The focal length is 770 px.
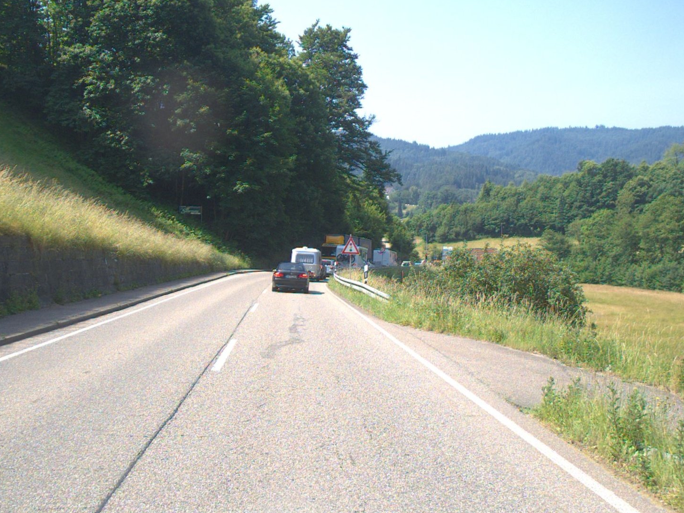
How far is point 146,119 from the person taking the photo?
6929 centimetres

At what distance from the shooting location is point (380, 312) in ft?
69.7

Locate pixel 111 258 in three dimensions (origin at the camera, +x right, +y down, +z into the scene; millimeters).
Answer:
(-8544, 57, 27946)

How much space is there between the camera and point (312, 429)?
6.89m

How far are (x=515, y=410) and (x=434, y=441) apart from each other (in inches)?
67.9

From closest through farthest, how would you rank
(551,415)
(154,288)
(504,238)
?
(551,415) < (504,238) < (154,288)

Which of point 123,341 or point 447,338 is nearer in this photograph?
point 123,341

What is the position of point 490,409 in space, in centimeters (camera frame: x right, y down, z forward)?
(155, 152, 804)

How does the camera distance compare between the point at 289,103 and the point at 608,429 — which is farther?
the point at 289,103

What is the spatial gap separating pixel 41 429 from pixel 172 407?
1.45 m

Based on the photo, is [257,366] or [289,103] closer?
[257,366]

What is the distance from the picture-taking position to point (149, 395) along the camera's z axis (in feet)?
27.4

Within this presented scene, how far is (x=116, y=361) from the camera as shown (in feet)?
35.5

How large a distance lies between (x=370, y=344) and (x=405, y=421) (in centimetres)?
683

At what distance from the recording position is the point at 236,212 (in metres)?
71.5

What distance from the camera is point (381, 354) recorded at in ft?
41.3

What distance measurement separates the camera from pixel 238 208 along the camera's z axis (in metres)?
71.8

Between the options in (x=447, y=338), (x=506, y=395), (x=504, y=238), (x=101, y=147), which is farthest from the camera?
(x=101, y=147)

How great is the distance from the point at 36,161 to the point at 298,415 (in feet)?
194

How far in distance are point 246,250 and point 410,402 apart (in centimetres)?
6625

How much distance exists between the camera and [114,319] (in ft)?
57.9

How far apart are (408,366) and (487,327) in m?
5.61

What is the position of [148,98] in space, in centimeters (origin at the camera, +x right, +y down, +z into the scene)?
(-1738, -1353, 6809)
